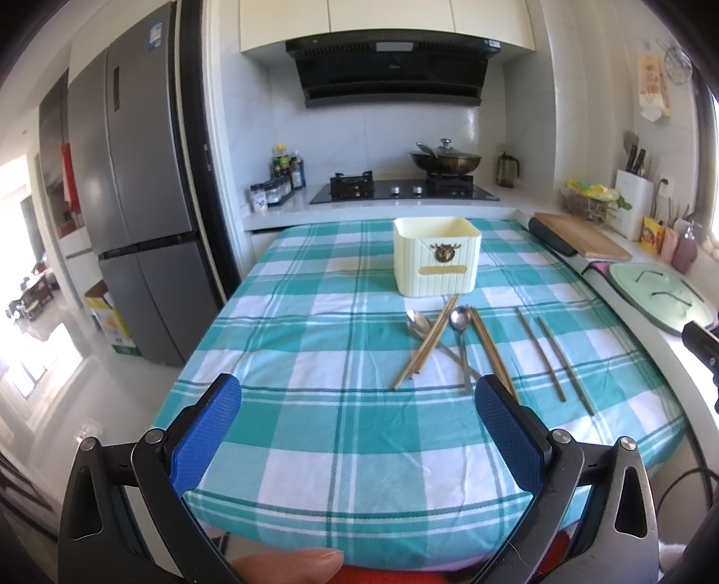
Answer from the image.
Measured from the camera, point (574, 230) is 61.9 centimetres away.
From where the picture was taken, point (399, 351) is about 41.8 centimetres away.
Out of point (135, 356) and point (437, 443), the one further from the camera is point (135, 356).
